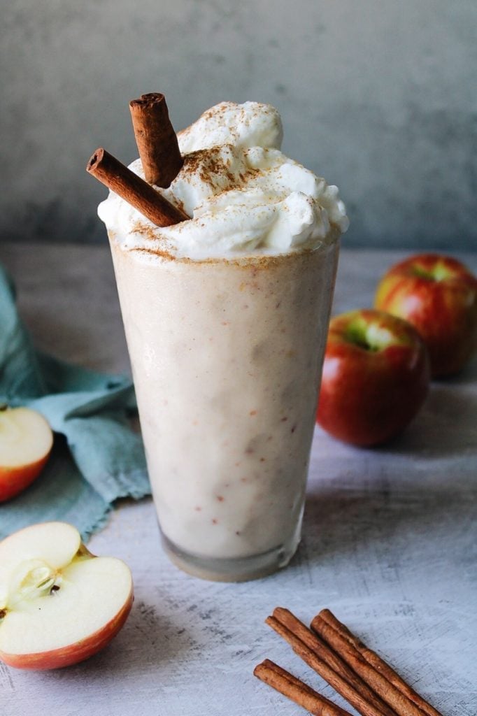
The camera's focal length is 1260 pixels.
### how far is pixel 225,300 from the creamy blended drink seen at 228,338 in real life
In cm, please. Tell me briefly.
About 1.7 cm.

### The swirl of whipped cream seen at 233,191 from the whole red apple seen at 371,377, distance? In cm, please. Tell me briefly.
About 17.4 cm.

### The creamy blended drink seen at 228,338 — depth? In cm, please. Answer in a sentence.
It's 48.9 cm away.

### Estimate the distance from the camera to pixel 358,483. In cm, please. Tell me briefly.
61.9 cm from the camera.

